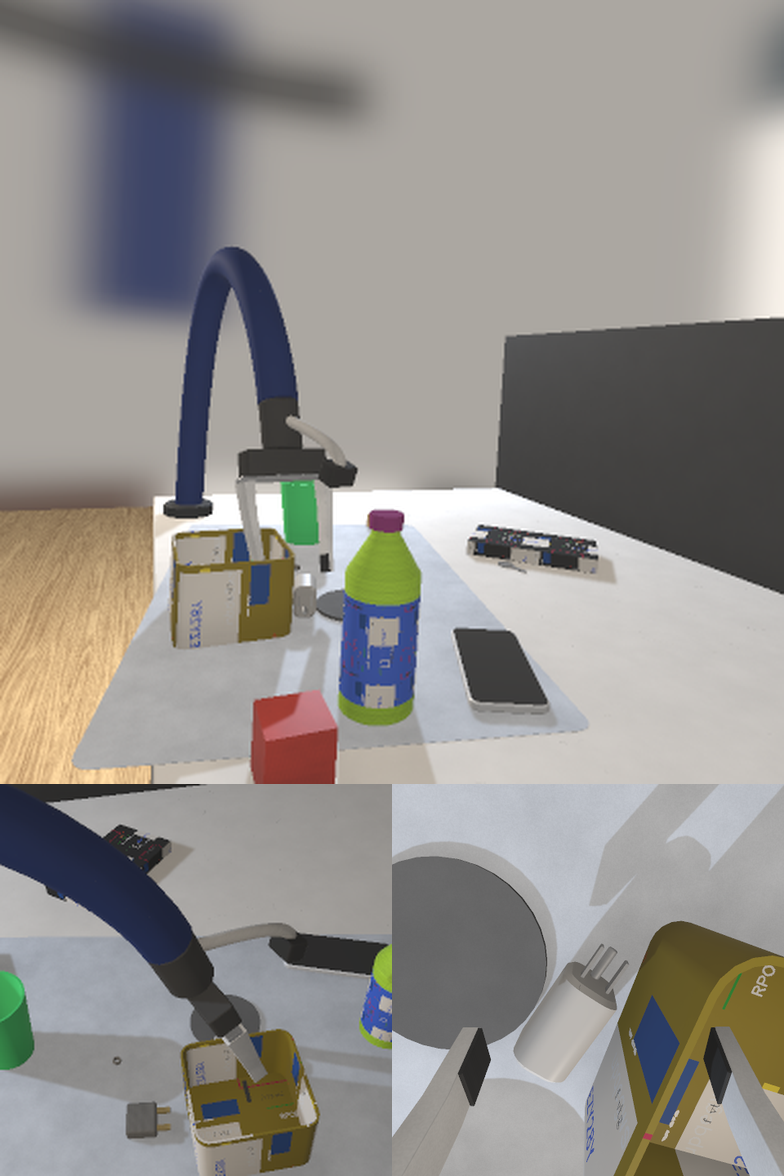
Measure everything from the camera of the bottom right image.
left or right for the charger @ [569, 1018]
Left
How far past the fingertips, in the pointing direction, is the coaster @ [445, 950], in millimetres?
43 mm
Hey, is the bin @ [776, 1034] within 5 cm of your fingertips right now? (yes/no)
No
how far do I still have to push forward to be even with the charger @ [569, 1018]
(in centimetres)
0.7 cm
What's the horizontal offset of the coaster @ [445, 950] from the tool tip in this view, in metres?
Left: 0.072 m
